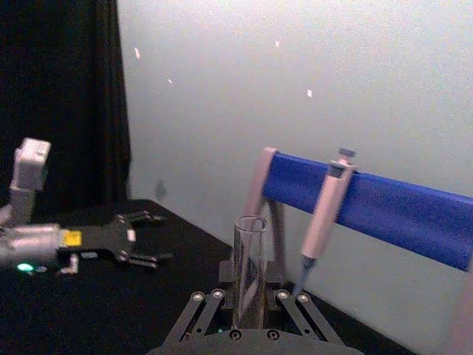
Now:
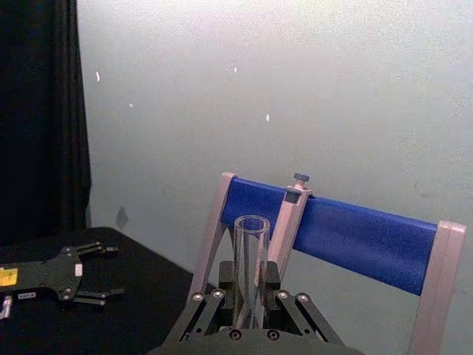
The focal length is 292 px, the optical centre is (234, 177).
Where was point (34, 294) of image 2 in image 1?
[95, 254]
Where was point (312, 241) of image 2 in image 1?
[355, 216]
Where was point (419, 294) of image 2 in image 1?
[464, 271]
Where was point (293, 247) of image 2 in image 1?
[335, 221]
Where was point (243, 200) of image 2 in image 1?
[285, 174]
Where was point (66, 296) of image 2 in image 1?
[122, 258]
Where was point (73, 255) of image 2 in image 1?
[126, 222]
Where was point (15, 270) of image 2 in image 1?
[79, 232]
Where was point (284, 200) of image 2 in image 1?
[328, 175]
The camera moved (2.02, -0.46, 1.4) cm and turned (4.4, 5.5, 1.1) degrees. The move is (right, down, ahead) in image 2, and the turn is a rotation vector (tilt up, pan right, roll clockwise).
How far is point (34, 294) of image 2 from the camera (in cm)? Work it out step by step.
Match in image 1: (95, 254)
Lens distortion: small
Corrected for the turn = (95, 254) rotated by (-4.4, -5.5, -1.1) degrees = (57, 287)
Parallax in x = 57 - 34 = 23 px
Pixels from centre = 57 - 234 = -177 px
Depth = (focal length × move right - pixels from centre × move ahead) / parallax = (292 × 2.02 - (-177) × 1.4) / 23 = (589.84 - (-247.8)) / 23 = 837.64 / 23 = 36.4 cm
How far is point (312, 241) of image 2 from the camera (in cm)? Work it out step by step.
Match in image 1: (355, 216)
Lens distortion: small
Corrected for the turn = (355, 216) rotated by (-4.4, -5.5, -1.1) degrees = (326, 235)
Parallax in x = 326 - 312 = 14 px
Pixels from centre = 326 - 234 = 92 px
Depth = (focal length × move right - pixels from centre × move ahead) / parallax = (292 × 2.02 - 92 × 1.4) / 14 = (589.84 - 128.8) / 14 = 461.04 / 14 = 32.9 cm
